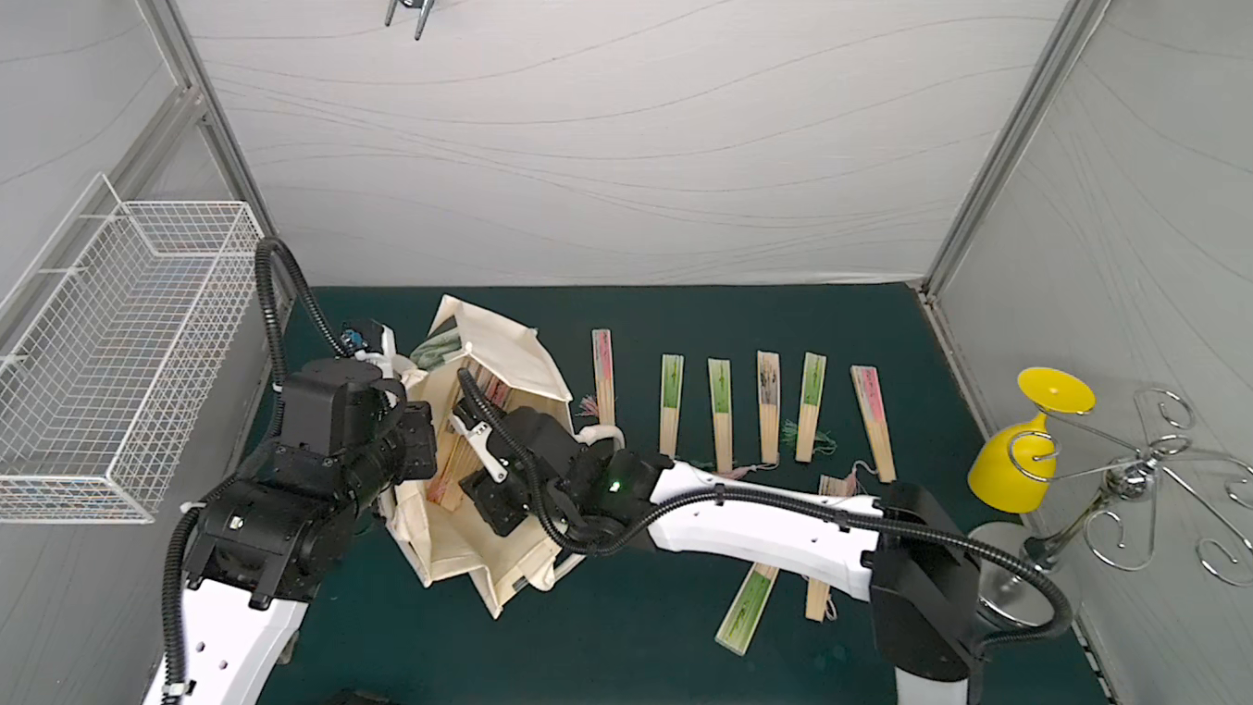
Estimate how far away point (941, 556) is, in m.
0.518
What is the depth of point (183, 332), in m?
0.650
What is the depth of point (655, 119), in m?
1.009
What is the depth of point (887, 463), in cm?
101.2
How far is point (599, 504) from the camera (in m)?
0.589
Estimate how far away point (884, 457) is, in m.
1.015
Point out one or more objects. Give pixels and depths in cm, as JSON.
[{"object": "bamboo folding fan held", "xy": [671, 366], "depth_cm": 112.4}, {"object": "yellow plastic wine glass", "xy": [1011, 468], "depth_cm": 68.7}, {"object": "white wire basket", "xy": [167, 291], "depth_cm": 79.2}]
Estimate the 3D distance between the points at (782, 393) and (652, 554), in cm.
57.2
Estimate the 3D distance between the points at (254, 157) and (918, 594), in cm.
106.3
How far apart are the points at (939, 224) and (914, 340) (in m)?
0.208
